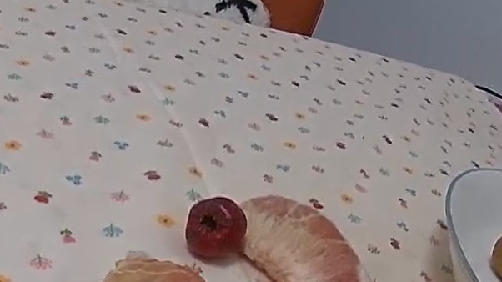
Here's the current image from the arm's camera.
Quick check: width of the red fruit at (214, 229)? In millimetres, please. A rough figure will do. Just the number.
24
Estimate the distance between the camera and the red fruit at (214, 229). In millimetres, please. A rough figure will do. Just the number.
250
